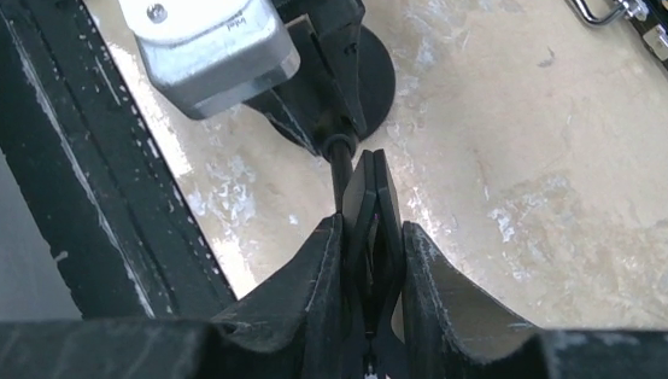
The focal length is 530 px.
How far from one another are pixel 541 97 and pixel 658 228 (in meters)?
0.154

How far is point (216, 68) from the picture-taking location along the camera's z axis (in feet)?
0.500

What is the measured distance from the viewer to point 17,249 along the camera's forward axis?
448 mm

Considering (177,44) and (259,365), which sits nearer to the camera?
(259,365)

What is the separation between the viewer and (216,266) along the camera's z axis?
1.464 ft

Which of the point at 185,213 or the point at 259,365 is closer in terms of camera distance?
the point at 259,365

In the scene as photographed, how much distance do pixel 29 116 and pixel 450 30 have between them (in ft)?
1.197

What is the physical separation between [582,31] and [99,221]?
448mm

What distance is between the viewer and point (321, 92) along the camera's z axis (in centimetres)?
28.5

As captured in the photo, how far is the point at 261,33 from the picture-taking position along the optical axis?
149mm

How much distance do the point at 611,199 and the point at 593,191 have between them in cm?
1.8

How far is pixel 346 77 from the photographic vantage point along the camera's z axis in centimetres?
26.7

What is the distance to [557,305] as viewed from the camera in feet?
1.427

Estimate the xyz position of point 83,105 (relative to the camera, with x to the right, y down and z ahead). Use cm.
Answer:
(-21.0, -7.1, 45.7)

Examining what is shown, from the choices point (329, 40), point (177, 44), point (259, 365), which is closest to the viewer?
point (259, 365)

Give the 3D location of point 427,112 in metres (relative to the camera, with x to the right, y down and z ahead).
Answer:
(0.082, -0.067, 0.449)

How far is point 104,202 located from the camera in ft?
1.475

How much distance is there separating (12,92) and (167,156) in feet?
0.454

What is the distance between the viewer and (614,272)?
0.434m

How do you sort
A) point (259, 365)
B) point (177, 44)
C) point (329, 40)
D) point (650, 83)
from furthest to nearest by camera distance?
point (650, 83) > point (329, 40) > point (177, 44) > point (259, 365)

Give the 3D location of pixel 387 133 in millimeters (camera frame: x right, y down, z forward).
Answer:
(47, -49, 450)

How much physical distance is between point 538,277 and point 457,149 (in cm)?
12.9

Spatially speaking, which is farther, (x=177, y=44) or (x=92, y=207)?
(x=92, y=207)
